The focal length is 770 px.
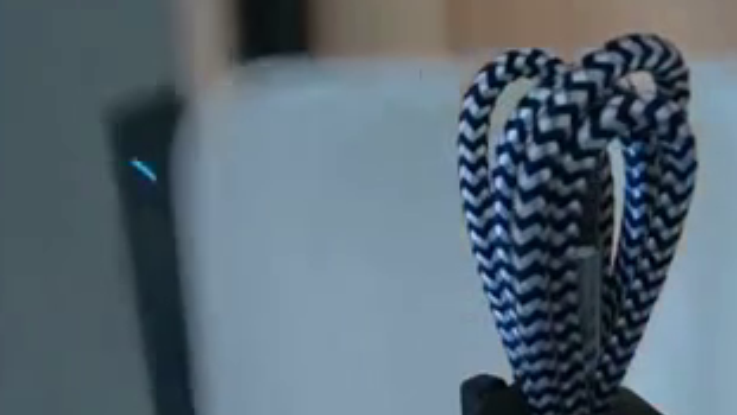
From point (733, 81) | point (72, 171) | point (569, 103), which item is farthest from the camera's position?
point (72, 171)

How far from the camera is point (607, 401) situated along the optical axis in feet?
0.285

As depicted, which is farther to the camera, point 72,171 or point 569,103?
point 72,171

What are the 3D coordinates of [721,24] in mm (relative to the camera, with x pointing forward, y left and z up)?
(209, -100, 52)

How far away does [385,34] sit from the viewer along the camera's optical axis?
0.761 ft

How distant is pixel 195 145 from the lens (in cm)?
23.5

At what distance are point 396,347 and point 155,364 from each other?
0.283 ft

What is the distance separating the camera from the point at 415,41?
23.0 centimetres

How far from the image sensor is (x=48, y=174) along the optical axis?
0.863 ft

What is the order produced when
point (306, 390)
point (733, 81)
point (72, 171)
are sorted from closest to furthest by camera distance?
point (733, 81) < point (306, 390) < point (72, 171)

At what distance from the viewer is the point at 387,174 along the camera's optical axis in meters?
0.222

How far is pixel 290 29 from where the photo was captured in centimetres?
23.8

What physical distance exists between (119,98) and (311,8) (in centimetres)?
6.6

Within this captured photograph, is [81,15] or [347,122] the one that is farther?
[81,15]

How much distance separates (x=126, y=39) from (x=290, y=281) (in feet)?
0.289

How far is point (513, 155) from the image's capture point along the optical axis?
8.4 centimetres

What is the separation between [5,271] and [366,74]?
0.137m

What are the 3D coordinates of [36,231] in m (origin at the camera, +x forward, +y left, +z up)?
(0.267, 0.104, -0.009)

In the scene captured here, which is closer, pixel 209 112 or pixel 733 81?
pixel 733 81

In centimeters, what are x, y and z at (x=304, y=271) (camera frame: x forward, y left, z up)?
(22.9, 1.8, -1.9)

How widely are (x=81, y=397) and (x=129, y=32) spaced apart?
12.0cm

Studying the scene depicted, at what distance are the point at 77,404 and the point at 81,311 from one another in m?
0.033

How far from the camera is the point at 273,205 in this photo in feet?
0.753
